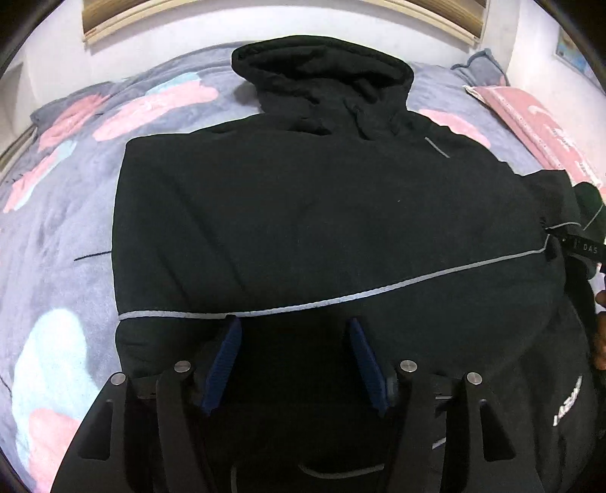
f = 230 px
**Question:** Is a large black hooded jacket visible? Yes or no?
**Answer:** Yes.

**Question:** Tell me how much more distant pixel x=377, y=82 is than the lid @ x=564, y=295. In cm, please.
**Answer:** No lid in this image.

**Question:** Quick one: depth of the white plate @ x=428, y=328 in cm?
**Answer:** Can't see any white plate.

